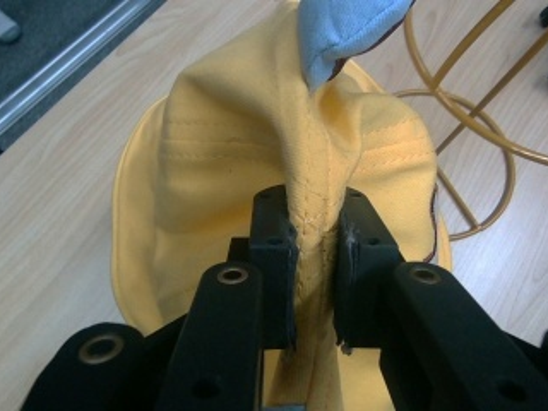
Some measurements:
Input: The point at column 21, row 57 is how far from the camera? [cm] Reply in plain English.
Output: Close to 116.1 centimetres.
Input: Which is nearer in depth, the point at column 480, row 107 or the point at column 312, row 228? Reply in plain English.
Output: I'd say the point at column 312, row 228.
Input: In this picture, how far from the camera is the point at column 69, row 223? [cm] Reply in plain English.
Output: Close to 35.0 centimetres.
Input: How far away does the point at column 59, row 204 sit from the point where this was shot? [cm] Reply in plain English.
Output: Around 35.6 centimetres.
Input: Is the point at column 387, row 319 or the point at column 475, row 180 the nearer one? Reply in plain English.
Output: Looks like the point at column 387, row 319.
